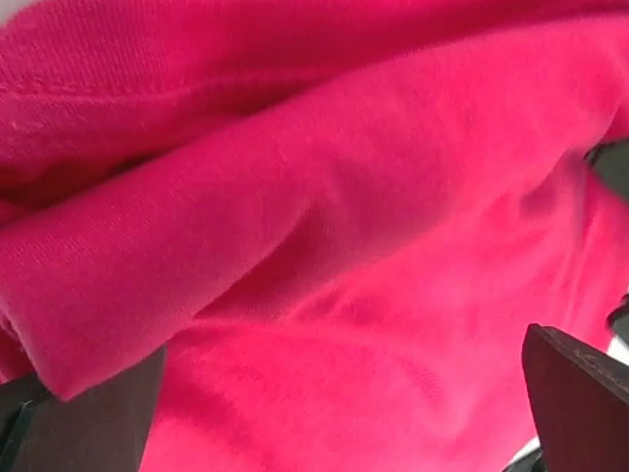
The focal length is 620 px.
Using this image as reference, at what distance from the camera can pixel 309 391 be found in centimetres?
17.2

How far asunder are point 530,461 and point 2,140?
414 mm

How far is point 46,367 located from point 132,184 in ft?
0.111

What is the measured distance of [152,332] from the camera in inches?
4.30

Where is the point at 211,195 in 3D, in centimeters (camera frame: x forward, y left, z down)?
(11.3, 1.8, -0.7)

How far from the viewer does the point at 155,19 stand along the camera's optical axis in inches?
4.47

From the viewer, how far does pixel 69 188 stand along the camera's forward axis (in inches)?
4.61

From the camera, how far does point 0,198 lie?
0.363 ft

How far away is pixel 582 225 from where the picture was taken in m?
0.217

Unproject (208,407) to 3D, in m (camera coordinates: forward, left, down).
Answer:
(0.158, 0.027, 0.043)

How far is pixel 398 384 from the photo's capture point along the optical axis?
0.189 metres

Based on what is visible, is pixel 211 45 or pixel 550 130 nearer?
pixel 211 45

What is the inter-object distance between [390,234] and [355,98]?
3.0 cm

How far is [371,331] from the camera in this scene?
0.173 meters

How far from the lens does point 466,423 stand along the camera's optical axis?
0.741ft

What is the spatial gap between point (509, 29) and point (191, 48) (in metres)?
0.083

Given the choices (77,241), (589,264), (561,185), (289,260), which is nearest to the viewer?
(77,241)

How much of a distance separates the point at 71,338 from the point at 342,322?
8.0 centimetres

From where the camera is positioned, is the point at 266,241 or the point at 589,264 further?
the point at 589,264

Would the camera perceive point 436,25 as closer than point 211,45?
No

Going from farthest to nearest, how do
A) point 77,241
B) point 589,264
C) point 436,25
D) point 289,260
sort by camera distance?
1. point 589,264
2. point 436,25
3. point 289,260
4. point 77,241

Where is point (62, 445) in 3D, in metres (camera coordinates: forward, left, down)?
(0.099, 0.039, 0.033)

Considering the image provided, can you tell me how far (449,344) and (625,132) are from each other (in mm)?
89
